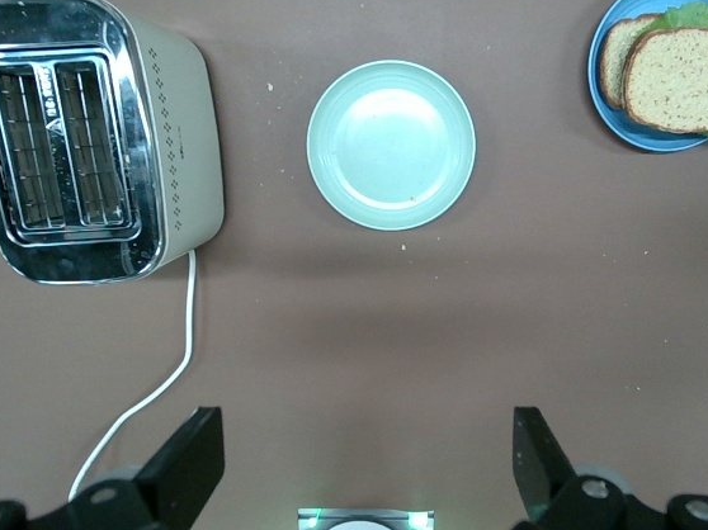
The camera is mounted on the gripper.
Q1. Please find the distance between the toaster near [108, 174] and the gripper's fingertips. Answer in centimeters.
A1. 41.4 cm.

